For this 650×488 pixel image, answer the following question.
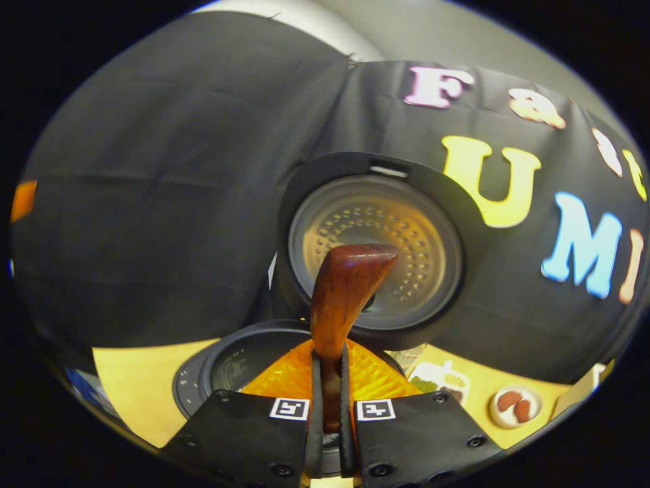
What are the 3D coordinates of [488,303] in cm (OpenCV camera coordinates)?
(52.0, 21.2, 52.7)

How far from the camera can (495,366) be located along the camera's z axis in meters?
0.465

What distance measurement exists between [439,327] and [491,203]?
562 millimetres

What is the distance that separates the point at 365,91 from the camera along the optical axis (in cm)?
78.0

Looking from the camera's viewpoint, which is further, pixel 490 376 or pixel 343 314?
pixel 490 376

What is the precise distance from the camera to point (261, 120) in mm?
687

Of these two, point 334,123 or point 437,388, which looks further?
point 334,123

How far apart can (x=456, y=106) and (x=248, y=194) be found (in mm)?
929

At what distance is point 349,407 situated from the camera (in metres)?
0.064

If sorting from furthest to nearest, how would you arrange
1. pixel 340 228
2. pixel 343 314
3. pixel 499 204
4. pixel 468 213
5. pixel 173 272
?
pixel 173 272
pixel 499 204
pixel 340 228
pixel 468 213
pixel 343 314

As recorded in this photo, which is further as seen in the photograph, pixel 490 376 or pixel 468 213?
pixel 490 376

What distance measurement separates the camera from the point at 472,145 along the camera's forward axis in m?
0.550

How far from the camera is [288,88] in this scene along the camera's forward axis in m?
0.699

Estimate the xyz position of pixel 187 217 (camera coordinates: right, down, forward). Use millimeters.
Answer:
(-454, -102, 615)

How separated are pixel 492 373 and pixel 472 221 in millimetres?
609

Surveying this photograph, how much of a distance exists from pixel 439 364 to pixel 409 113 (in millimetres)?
992

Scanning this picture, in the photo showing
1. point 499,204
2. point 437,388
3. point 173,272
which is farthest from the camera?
point 173,272

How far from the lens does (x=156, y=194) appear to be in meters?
0.512

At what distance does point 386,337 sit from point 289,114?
93.0 centimetres

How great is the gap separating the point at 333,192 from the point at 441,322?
19.0 centimetres

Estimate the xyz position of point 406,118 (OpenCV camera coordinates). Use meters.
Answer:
(0.319, -0.568, 0.690)

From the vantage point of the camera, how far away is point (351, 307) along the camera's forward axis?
0.306 feet

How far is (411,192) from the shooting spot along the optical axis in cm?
16.8
